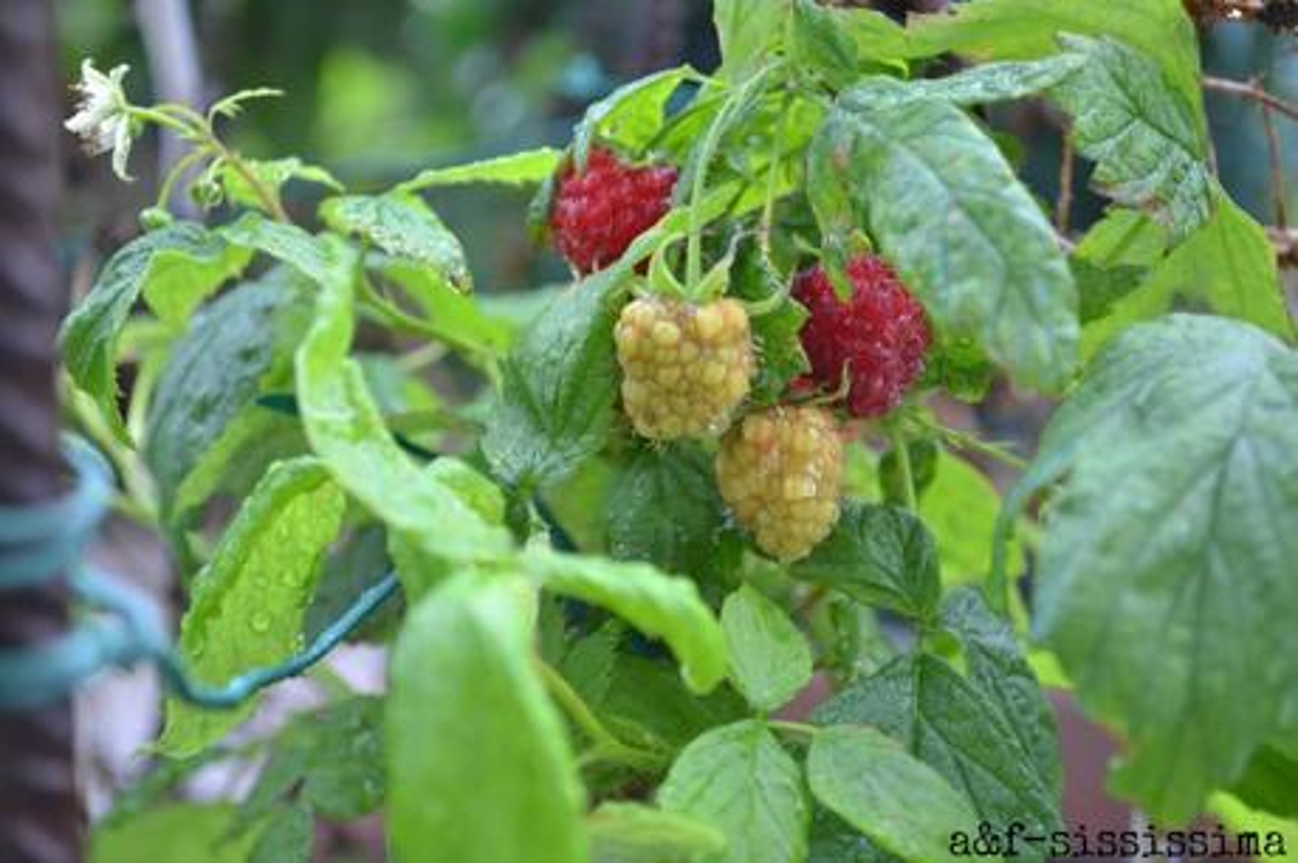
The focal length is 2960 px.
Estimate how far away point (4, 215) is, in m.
0.267
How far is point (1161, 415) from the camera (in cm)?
32.5
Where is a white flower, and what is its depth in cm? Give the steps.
Pixel: (102, 114)
Endpoints: (91, 60), (122, 179)
Size in the image = sqrt((122 - 91)**2 + (179 - 60)**2) = 123 px
Physical size ~ 1.6 cm
Distance = focal length * physical size / size in the image = 2960 * 1.6 / 123 = 38.5 cm
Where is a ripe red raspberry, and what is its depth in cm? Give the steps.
Pixel: (864, 334)
Endpoints: (819, 266), (890, 410)
Size in the image = sqrt((890 - 819)**2 + (410 - 266)**2) = 161 px
Physical size ~ 2.0 cm
Distance = focal length * physical size / size in the image = 2960 * 2.0 / 161 = 36.8 cm
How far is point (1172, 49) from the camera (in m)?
0.390
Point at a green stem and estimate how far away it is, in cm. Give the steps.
Pixel: (596, 726)
Endpoints: (537, 669), (653, 771)
Size in the image = sqrt((653 - 537)**2 + (771 - 669)**2) = 154 px
Physical size ~ 1.9 cm
Distance = focal length * physical size / size in the image = 2960 * 1.9 / 154 = 36.5 cm
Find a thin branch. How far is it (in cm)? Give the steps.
Pixel: (1276, 170)
Endpoints: (1265, 105), (1285, 229)
Size in the image = sqrt((1285 - 1265)**2 + (229 - 105)**2) = 126 px
Physical size ~ 1.8 cm
Distance = focal length * physical size / size in the image = 2960 * 1.8 / 126 = 42.3 cm
